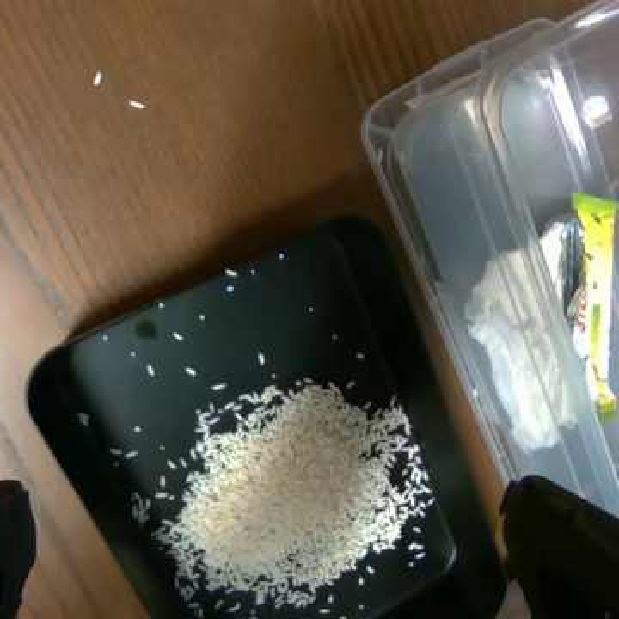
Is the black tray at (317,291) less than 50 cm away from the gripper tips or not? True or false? true
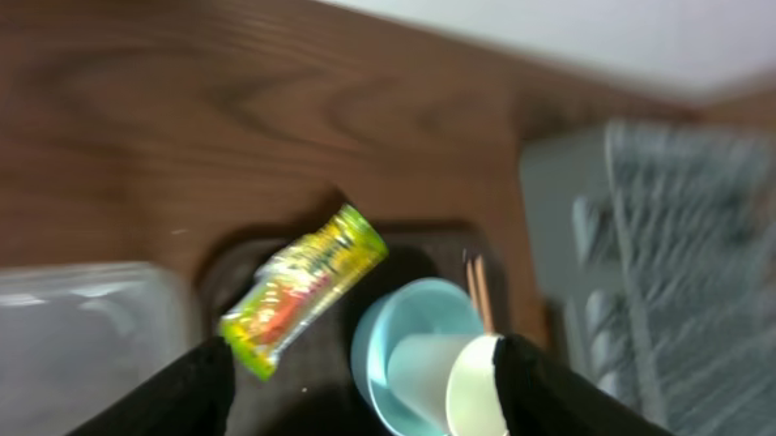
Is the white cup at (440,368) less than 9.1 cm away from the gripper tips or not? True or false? false
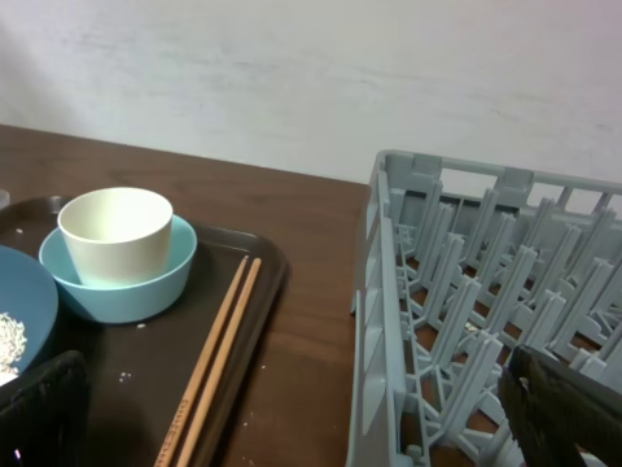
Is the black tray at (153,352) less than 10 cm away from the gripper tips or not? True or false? false
